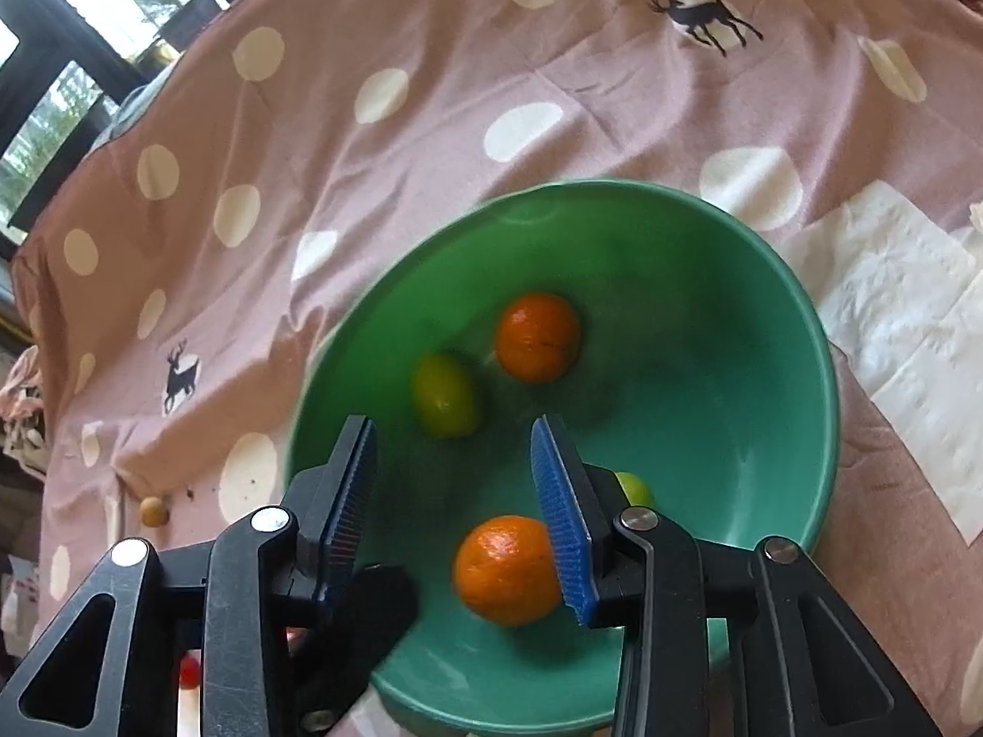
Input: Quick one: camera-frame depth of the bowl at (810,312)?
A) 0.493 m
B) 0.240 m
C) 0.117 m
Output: C
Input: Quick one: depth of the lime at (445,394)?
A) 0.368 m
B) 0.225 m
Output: B
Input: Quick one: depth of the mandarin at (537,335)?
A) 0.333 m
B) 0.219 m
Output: B
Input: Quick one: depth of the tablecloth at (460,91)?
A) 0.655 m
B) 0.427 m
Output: B
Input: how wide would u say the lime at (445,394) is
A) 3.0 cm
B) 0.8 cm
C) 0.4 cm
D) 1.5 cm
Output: A
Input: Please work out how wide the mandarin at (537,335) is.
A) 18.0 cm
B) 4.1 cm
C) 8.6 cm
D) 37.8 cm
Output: B
